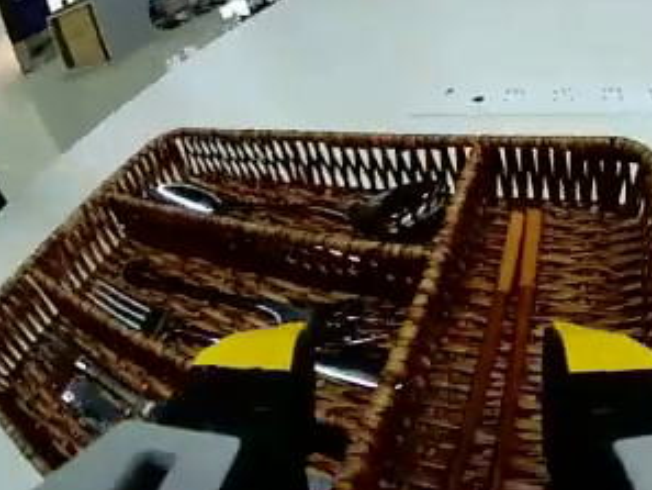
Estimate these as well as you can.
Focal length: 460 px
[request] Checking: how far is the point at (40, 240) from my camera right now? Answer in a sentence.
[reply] It's roughly 38.8 centimetres from the lens.
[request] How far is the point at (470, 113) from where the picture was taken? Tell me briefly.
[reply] Roughly 34.8 centimetres.
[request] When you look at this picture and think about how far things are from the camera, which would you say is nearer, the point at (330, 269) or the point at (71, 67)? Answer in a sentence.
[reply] The point at (330, 269) is nearer the lens.
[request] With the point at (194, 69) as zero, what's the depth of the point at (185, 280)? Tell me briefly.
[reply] Around -33.7 centimetres, I think.
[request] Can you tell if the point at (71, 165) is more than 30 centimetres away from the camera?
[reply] Yes.
